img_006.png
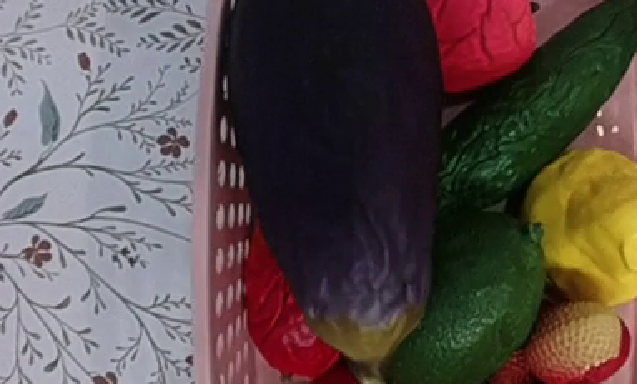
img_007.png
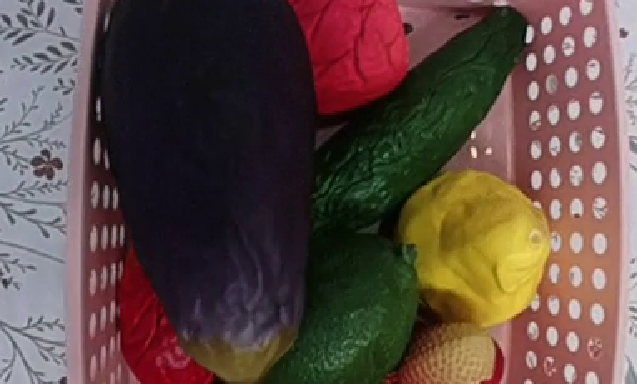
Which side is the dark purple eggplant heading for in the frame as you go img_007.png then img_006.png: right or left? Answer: Right.
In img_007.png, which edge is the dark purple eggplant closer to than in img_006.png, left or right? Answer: Left.
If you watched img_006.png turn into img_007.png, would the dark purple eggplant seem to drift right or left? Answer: Left.
